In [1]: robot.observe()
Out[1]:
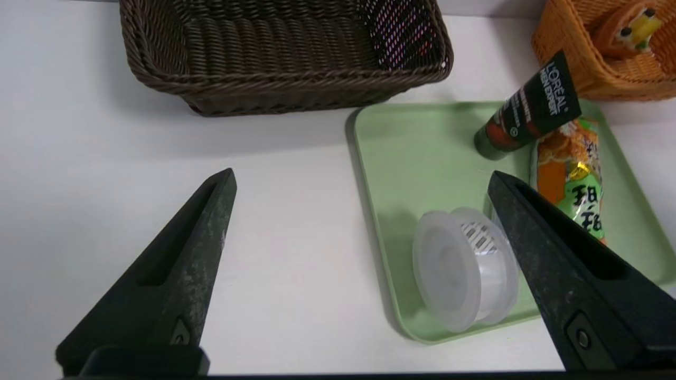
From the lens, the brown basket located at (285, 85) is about 29.4 centimetres away.
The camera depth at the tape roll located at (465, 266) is 27.1 centimetres.
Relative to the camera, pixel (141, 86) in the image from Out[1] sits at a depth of 37.4 centimetres.
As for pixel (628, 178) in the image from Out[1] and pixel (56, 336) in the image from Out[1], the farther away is pixel (628, 178) in the image from Out[1].
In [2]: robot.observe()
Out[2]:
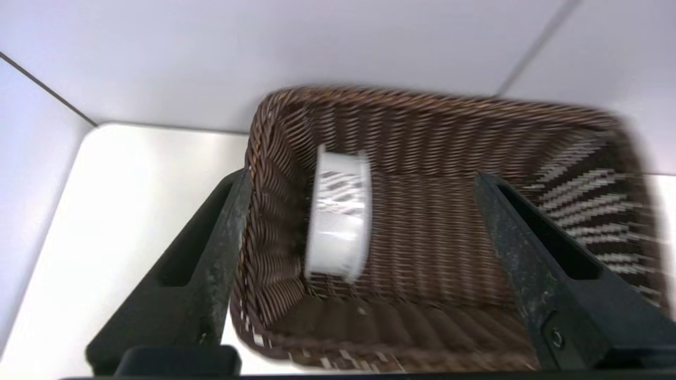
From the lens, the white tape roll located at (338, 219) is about 23.7 centimetres away.
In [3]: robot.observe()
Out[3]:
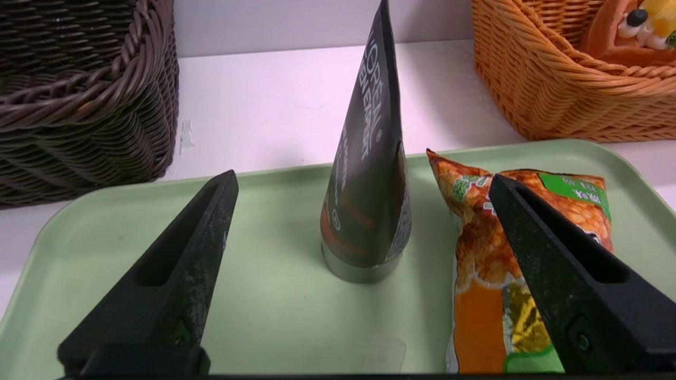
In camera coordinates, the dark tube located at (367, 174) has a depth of 10.3 centimetres.
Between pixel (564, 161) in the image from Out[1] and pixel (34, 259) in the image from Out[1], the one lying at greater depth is pixel (564, 161) in the image from Out[1].
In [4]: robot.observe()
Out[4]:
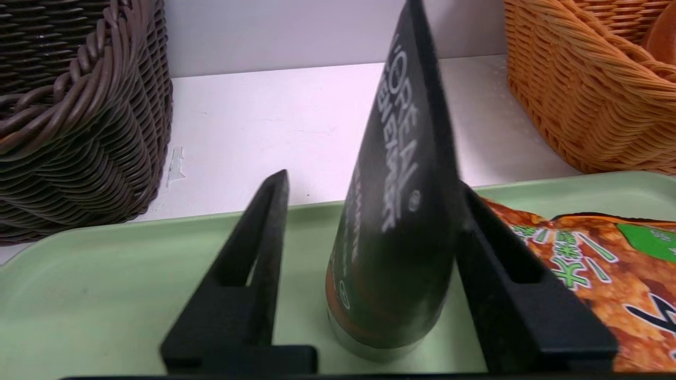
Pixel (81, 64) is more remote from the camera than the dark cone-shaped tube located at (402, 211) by 5.8 centimetres.
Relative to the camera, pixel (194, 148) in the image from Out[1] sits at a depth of 35.9 centimetres.
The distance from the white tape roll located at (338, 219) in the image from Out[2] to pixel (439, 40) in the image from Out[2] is 13.8 centimetres.
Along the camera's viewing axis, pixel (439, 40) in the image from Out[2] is 22.5 centimetres out.
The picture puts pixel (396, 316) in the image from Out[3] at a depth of 18.2 centimetres.
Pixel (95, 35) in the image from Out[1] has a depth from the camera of 38.5 centimetres.
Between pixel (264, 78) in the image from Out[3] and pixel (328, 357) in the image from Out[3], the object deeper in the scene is pixel (264, 78) in the image from Out[3].
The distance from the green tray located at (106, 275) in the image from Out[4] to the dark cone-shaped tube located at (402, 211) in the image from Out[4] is 18.2 centimetres.
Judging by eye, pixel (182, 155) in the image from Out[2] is 37.4 centimetres from the camera.
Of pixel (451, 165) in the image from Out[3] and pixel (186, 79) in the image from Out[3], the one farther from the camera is pixel (186, 79) in the image from Out[3].
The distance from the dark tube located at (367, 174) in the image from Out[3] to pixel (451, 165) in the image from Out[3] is 10.1 centimetres.
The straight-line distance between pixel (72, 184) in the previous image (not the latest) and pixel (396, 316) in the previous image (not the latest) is 20.7 centimetres.
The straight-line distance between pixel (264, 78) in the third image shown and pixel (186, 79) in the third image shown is 7.1 centimetres.
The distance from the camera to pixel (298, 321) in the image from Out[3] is 18.0 centimetres.
